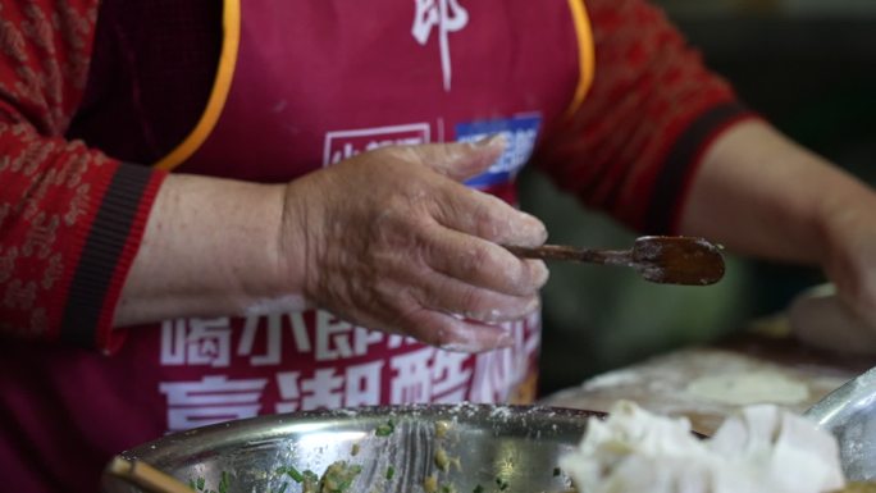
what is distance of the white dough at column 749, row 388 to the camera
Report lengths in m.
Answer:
1.40 m
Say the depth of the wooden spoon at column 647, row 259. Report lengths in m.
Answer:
1.06 m
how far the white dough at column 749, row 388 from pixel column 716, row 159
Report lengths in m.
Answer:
0.20 m
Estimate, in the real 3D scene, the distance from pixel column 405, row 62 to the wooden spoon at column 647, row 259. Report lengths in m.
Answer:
0.28 m
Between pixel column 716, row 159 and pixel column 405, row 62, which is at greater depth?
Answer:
pixel column 716, row 159
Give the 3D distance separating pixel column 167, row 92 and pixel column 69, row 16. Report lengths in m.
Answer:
0.08 m
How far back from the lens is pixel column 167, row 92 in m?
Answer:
1.20 m
